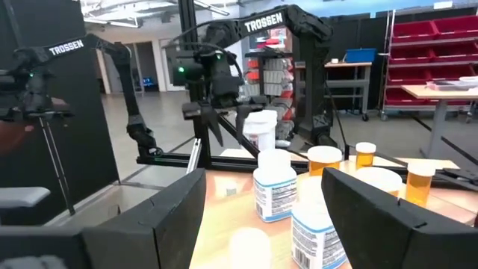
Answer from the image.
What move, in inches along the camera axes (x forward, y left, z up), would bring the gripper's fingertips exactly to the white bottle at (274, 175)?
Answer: 6.8, -1.2, -1.1
